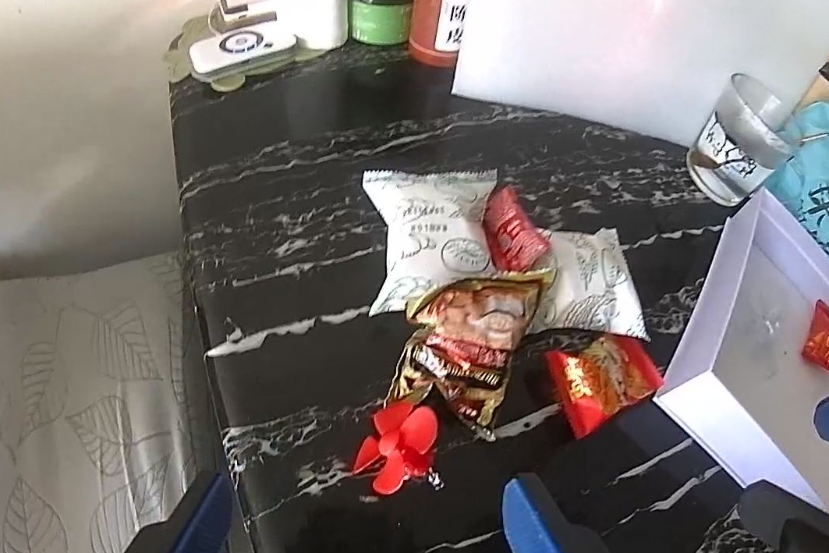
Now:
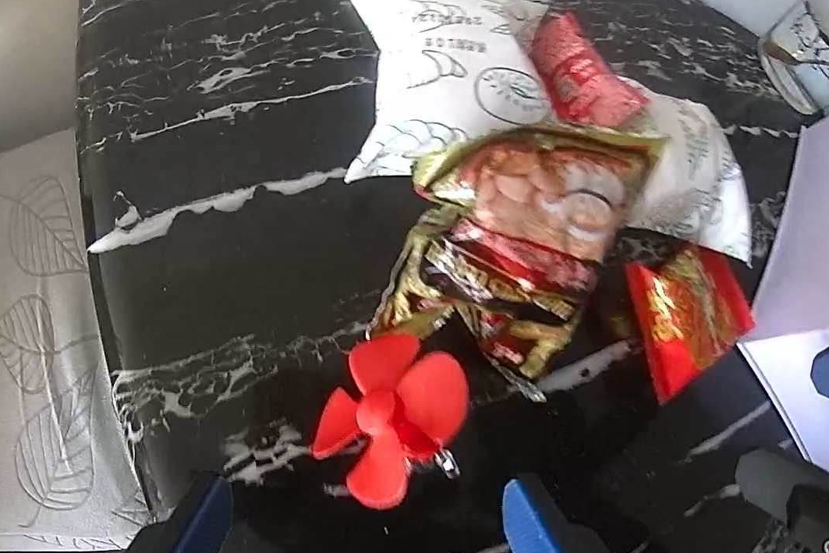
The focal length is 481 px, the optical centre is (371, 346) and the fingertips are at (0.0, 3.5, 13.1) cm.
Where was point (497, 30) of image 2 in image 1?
[453, 215]
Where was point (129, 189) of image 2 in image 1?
[234, 317]
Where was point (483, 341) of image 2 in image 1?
[451, 402]
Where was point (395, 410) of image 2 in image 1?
[399, 440]
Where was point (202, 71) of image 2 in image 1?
[275, 241]
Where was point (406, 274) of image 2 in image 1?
[403, 366]
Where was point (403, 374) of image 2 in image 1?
[404, 420]
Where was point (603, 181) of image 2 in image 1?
[509, 303]
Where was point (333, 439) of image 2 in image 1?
[364, 461]
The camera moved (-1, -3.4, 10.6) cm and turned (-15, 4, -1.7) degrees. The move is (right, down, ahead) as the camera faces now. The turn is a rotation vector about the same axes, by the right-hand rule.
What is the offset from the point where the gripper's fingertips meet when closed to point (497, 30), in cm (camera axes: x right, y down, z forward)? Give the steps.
Match in image 1: (453, 215)
Lens distortion: too large to triangulate
Estimated depth ~ 13.3 cm
Right of the camera ~ 4.3 cm
Down from the camera ~ -10.7 cm
From the fingertips = (right, down, depth) - fingertips = (4.3, -10.7, 13.3) - (0.0, 3.5, 13.1) = (4.3, -14.2, 0.2) cm
Between the fingers? no
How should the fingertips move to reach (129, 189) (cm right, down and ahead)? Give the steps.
Match in image 1: (234, 317)
Lens distortion: too large to triangulate
Estimated depth ~ 15.9 cm
Right of the camera ~ -9.2 cm
Down from the camera ~ -5.9 cm
From the fingertips = (right, down, depth) - fingertips = (-9.2, -5.9, 15.9) - (0.0, 3.5, 13.1) = (-9.2, -9.4, 2.8) cm
Between the fingers? no
